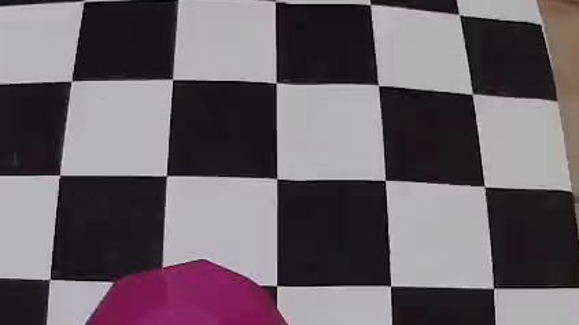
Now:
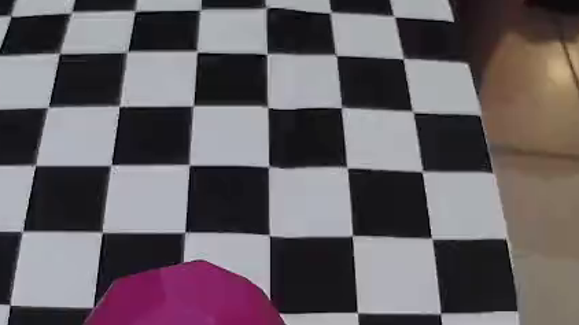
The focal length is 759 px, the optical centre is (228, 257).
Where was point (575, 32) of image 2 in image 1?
out of view
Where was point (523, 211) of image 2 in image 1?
hidden
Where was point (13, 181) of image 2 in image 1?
out of view
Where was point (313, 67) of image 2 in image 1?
out of view
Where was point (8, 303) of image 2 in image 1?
out of view
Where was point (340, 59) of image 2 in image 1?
out of view
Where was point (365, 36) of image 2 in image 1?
out of view
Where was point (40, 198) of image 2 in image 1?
out of view
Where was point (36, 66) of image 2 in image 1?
out of view
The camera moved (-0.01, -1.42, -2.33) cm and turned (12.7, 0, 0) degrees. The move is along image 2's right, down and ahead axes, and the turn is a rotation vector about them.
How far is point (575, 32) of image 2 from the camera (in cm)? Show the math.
Match in image 1: out of view, so can't triangulate
Estimated depth ≈ 142.7 cm
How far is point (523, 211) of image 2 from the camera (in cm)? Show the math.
Match in image 1: hidden, so can't triangulate
Estimated depth ≈ 117.4 cm
